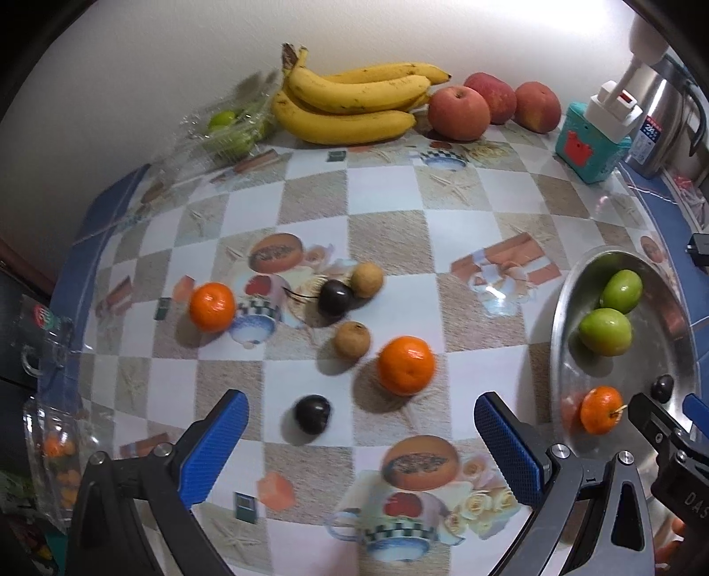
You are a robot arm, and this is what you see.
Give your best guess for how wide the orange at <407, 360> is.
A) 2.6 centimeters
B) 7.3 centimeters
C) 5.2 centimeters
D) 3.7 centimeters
D
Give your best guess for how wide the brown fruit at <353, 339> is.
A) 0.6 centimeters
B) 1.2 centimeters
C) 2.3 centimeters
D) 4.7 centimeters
C
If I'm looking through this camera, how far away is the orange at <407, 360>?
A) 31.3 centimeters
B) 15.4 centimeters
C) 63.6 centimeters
B
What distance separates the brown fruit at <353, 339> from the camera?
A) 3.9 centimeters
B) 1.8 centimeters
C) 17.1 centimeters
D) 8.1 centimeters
C
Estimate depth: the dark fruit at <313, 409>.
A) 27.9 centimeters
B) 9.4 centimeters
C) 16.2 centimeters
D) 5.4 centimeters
C
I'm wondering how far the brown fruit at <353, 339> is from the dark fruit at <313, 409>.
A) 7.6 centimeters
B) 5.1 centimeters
B
